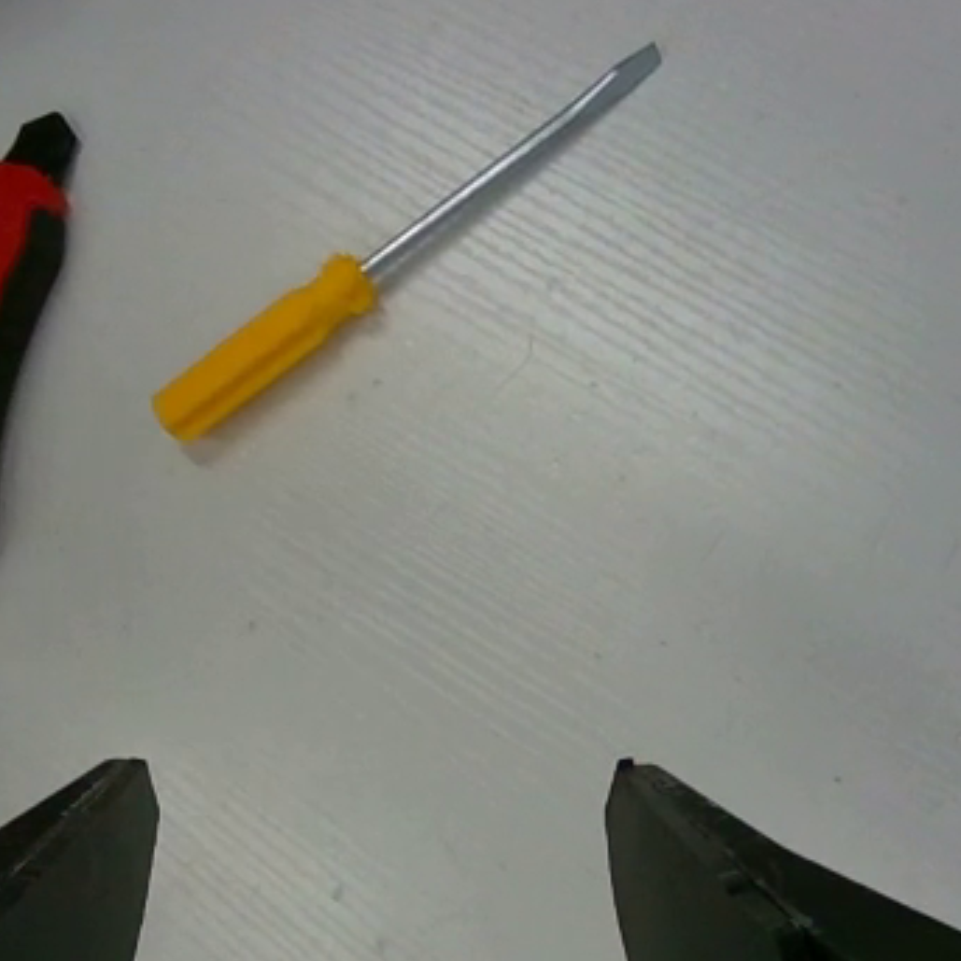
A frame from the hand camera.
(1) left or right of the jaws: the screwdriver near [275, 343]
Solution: left
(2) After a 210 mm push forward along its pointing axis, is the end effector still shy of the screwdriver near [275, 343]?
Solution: No.
